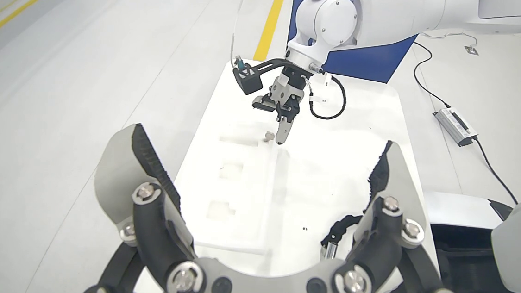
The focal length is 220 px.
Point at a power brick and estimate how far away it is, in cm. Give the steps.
Position in the image: (456, 125)
Edges: (442, 108), (471, 143)
Size in the image = √((471 - 442)² + (143 - 108)²) = 45 px
Actual size ≈ 29.0 cm
Distance = focal length · actual size / size in the image = 220 · 29.0 / 45 = 141.8 cm
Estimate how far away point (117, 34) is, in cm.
178.9
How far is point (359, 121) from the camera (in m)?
0.662
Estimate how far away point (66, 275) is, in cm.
84.8
